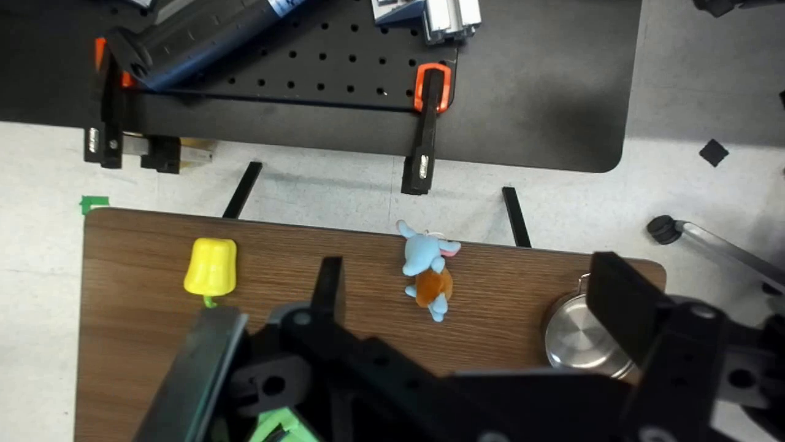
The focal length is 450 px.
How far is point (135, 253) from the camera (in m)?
0.496
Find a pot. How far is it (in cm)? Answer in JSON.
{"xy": [579, 338], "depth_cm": 49.4}
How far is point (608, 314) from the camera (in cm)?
15.2
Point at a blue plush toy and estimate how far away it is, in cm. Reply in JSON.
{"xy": [426, 261], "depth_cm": 47.0}
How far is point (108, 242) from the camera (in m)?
0.494
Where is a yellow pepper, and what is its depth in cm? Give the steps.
Position in the image: (210, 267)
Opposite edges: (187, 269), (236, 273)
Size in the image = √((236 - 187)² + (273 - 269)²) = 49 px
Actual size ≈ 4.9 cm
Depth = focal length × actual size / size in the image = 450 × 4.9 / 49 = 45.0 cm
